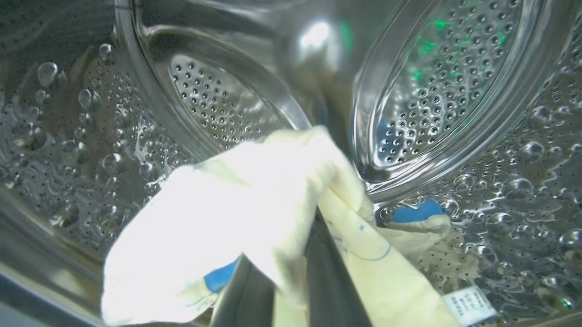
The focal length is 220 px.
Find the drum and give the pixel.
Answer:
(454, 68)

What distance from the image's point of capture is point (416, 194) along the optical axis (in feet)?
1.068

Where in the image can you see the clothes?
(237, 204)

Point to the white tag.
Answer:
(468,307)

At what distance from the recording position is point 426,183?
0.321 m

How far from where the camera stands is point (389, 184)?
35.7 cm
